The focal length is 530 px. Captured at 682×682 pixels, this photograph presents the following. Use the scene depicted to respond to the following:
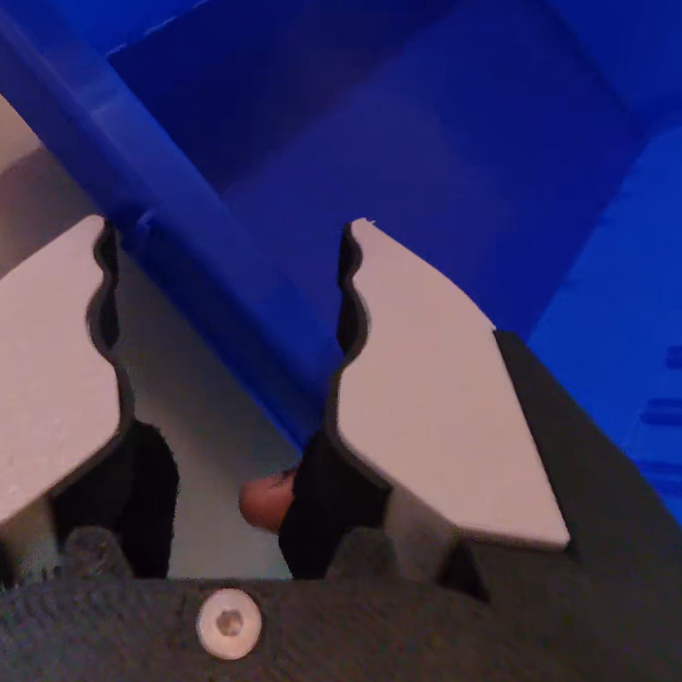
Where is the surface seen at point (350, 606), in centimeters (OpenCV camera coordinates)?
(0.0, 2.5, 5.8)

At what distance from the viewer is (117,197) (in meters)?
0.112

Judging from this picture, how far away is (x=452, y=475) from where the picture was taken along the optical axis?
0.076 metres

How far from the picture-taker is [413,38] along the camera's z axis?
0.755 ft

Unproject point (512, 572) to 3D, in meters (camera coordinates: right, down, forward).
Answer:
(0.017, 0.024, 0.069)

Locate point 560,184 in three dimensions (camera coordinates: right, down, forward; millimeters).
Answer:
(100, -77, 271)

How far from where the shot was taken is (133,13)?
14.0cm

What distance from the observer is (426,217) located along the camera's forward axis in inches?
8.65

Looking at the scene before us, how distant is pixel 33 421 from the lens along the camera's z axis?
69 millimetres

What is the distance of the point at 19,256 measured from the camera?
0.130 meters

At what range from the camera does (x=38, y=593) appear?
0.169ft

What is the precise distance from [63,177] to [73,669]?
132 millimetres

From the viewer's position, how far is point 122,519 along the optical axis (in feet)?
0.463
